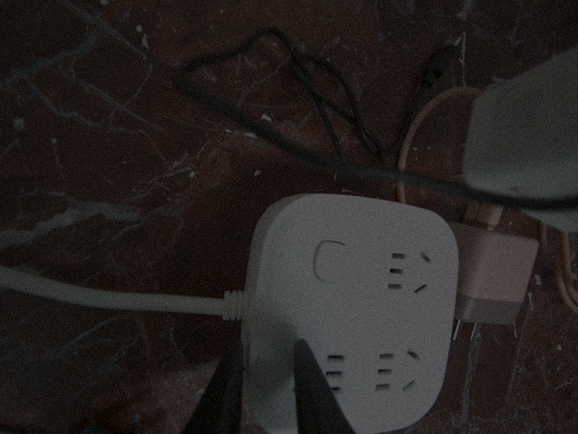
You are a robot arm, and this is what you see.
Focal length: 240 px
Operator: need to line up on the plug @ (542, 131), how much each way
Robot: Right: 7 cm, up: 8 cm
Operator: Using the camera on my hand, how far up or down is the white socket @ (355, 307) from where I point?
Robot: Up: 1 cm
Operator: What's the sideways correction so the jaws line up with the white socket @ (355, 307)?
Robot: Right: 4 cm
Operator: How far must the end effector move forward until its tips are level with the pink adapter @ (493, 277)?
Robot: 3 cm
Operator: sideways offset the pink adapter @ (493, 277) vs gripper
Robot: Right: 11 cm
